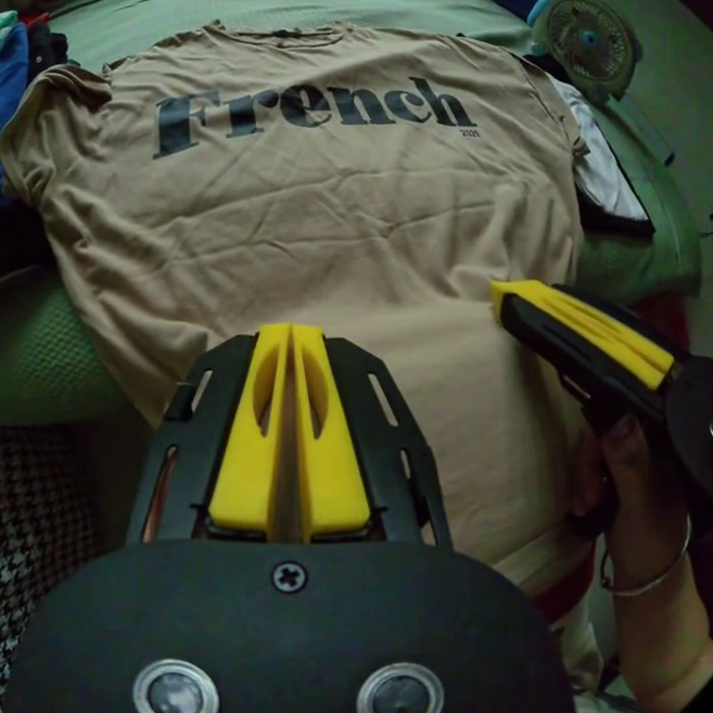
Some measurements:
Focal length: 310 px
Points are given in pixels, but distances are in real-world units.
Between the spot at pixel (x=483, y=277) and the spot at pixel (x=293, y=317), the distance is 14.9 cm.
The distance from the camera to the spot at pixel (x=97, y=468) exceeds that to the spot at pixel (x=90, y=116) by 29.7 cm.
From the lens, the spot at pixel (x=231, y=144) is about 21.4 cm away.
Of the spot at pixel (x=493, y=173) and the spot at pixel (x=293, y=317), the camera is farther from the spot at pixel (x=493, y=173).
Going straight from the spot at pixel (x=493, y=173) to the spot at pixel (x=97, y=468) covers 82.8 cm.
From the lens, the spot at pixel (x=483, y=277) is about 22.8 cm away.
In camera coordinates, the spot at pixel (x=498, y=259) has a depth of 24.5 cm.
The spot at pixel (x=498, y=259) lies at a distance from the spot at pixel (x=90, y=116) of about 41.6 cm.
